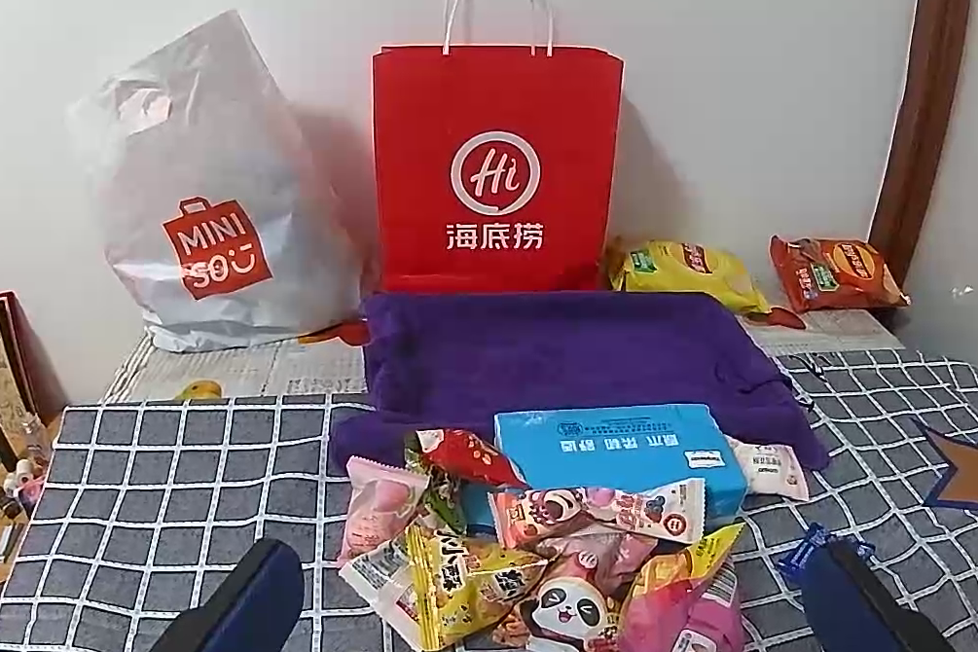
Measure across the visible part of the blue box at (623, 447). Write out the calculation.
Physical span ≈ 17.0 cm
Edge pixels: (497, 415), (744, 478)
Span in pixels = √((744 - 497)² + (478 - 415)²) = 255 px
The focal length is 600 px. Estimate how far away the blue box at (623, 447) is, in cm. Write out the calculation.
Distance = focal length × physical span / span in pixels = 600 × 17.0 / 255 = 40.0 cm
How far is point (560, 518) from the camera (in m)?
0.319
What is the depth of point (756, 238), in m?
0.772
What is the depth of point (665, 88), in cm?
63.4
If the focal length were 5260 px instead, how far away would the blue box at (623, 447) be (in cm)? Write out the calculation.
Distance = focal length × physical span / span in pixels = 5260 × 17.0 / 255 = 350.7 cm
